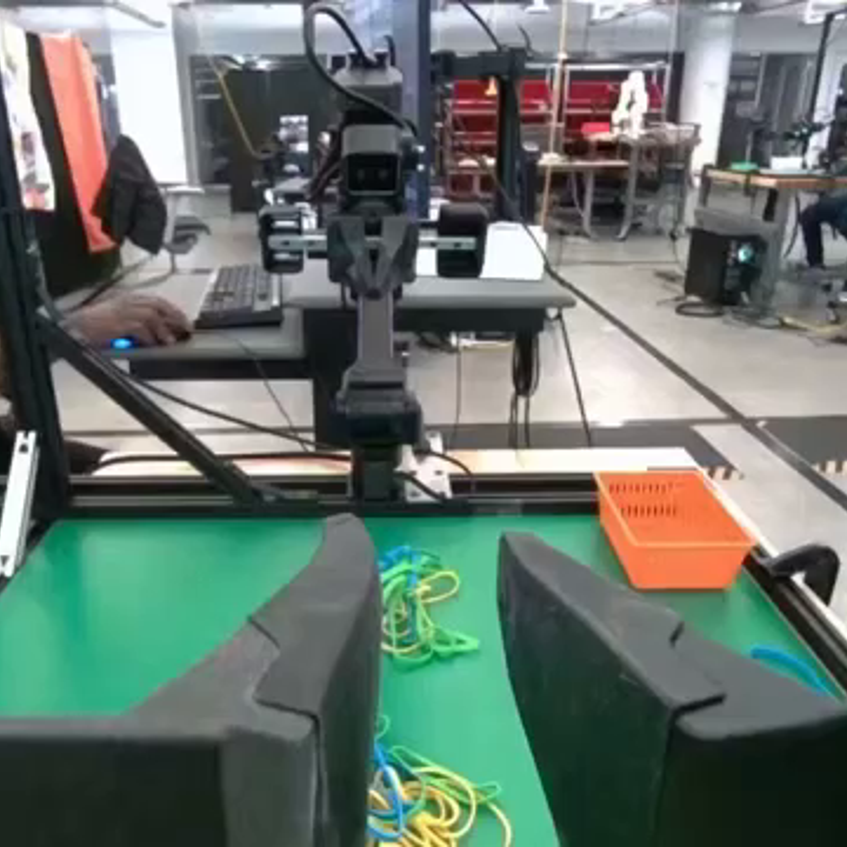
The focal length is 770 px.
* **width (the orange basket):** 12.7 cm
